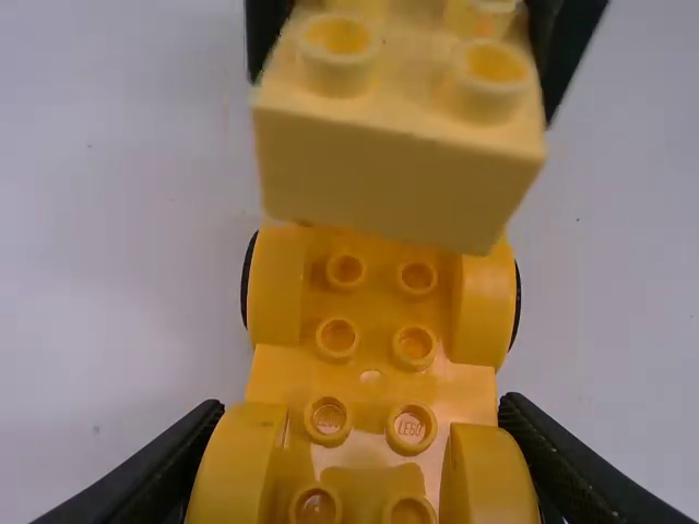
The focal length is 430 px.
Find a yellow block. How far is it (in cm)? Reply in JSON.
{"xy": [399, 128], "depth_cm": 4.7}
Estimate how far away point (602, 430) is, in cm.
10.7
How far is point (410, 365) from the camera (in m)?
0.083
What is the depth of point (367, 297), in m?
0.091
